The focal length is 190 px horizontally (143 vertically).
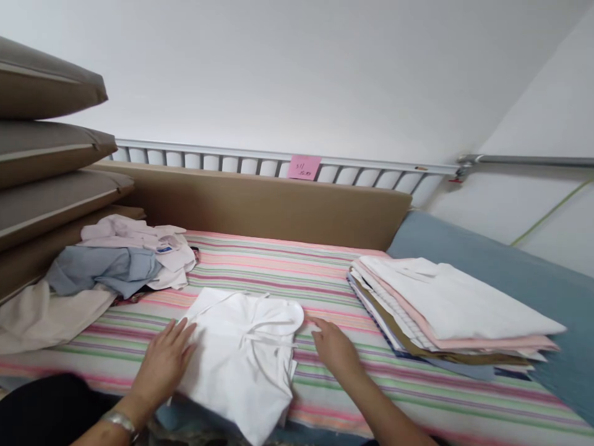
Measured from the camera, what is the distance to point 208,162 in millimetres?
912

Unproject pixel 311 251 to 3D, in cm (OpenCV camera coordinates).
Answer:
(5.2, 16.2, 90.4)

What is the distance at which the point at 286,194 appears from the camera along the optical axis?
3.014 feet

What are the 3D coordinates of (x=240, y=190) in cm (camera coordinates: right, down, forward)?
(-26.1, -19.8, 86.1)

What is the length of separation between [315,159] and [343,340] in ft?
2.902

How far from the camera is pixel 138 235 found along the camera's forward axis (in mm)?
552

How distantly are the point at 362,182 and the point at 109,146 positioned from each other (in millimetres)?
1108

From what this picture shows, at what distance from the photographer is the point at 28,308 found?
10.56 inches

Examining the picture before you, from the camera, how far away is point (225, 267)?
648mm

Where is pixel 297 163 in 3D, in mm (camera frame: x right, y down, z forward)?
(-5, -375, 961)

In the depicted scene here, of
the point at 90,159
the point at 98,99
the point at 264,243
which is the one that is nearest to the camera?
the point at 98,99

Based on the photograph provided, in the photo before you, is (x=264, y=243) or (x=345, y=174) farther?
(x=345, y=174)

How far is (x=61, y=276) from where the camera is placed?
33.3 cm

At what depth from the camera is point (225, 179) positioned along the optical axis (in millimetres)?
830

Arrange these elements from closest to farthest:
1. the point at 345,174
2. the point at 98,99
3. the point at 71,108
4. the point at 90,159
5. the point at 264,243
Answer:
the point at 71,108
the point at 98,99
the point at 90,159
the point at 264,243
the point at 345,174

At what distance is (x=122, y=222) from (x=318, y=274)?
29.31 inches

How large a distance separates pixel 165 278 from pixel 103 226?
32.4 cm

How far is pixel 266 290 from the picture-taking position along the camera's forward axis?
58.8 cm

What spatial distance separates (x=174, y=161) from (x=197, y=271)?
762mm

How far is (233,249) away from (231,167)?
56.6 cm

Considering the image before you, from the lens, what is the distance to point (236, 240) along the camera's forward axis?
856mm

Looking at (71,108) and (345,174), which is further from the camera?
(345,174)
